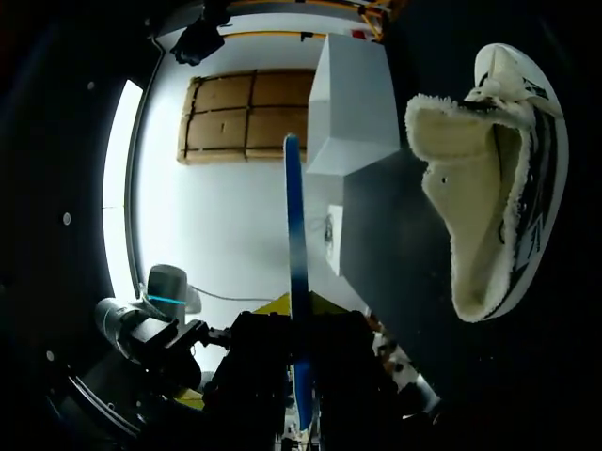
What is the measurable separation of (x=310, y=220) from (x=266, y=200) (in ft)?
1.239

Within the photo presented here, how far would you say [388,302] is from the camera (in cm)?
35.7

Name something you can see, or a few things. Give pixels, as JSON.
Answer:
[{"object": "shoe", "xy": [490, 187]}]

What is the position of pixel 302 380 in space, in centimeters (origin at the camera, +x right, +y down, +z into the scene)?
(0.0, 8.3, 8.1)

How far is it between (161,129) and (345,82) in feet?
5.975

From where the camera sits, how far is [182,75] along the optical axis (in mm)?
1281

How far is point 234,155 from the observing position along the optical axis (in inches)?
53.78

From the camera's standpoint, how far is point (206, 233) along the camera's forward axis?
1494mm

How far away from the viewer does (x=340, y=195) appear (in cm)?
155.5

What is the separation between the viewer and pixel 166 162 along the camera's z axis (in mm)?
1386

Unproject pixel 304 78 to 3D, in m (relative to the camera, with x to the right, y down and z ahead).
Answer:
(0.017, -1.166, 1.296)

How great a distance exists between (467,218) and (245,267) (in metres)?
1.588

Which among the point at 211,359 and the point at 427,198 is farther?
the point at 211,359

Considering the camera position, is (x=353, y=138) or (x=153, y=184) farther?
(x=153, y=184)

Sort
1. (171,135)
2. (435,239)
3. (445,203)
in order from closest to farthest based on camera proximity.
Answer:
(445,203) < (435,239) < (171,135)

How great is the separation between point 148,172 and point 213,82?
0.995 m

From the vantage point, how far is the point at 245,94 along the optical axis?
1.293 meters

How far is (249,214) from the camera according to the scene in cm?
150.3
